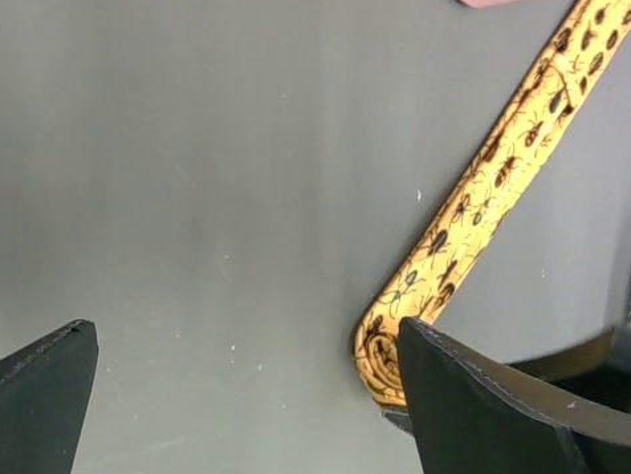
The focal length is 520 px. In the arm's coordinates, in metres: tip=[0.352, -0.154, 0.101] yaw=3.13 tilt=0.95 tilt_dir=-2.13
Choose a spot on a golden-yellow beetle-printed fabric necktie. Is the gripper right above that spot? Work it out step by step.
Golden-yellow beetle-printed fabric necktie: at (545, 104)
Going straight down, the gripper lands at: (125, 293)
Gap right in the image ≈ 0.319 m
Gap up in the image ≈ 0.112 m
Image right, in the arm's axes = (cos(yaw), sin(yaw)) = (cos(3.13), sin(3.13)) = (-1.000, 0.012)
Image up, in the arm's axes = (-sin(yaw), cos(yaw)) = (-0.012, -1.000)
Move = gap right × image right + gap up × image up = 0.319 × (-1.000, 0.012) + 0.112 × (-0.012, -1.000) = (-0.320, -0.108) m
Goal = tip + move = (0.352, -0.154) + (-0.320, -0.108) = (0.032, -0.262) m
Distance to move = √((-0.320)² + (-0.108)²) = 0.338 m
Lined up (within 0.02 m)? 0.338 ≥ 0.02, so no
